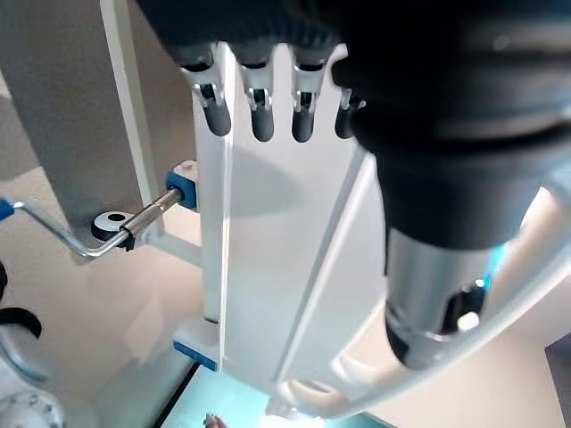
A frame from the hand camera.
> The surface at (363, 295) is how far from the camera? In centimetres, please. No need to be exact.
30
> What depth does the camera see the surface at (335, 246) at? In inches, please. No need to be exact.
11
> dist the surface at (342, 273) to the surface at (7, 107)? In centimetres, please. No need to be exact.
60
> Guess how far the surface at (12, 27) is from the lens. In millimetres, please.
421
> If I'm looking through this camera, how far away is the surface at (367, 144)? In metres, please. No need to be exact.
0.07
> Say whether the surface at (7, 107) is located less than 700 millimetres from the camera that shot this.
yes
